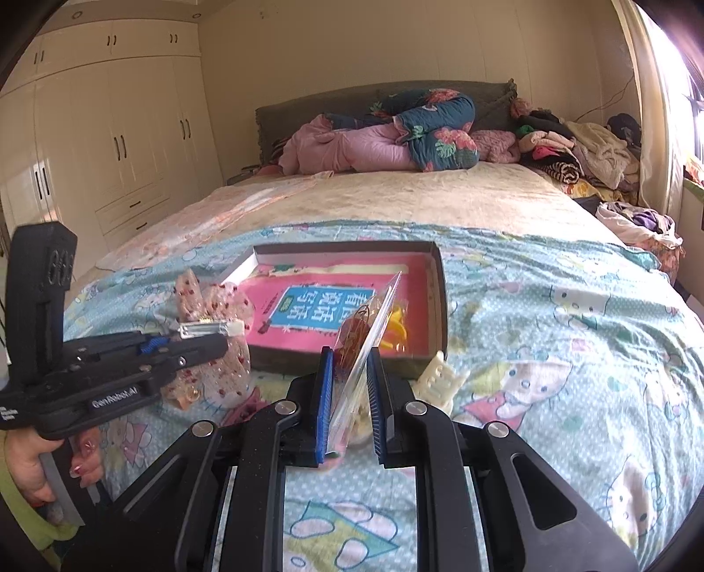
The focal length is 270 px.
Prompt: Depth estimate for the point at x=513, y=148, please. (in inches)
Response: 50.8 in from the camera.

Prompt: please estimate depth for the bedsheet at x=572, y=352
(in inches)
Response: Maybe 7.7 in.

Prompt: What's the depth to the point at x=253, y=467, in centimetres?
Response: I'd say 5.3 cm.

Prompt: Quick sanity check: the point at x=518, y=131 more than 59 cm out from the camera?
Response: Yes

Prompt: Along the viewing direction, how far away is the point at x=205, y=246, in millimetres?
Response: It's about 601 mm away.

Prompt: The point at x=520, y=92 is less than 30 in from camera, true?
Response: No

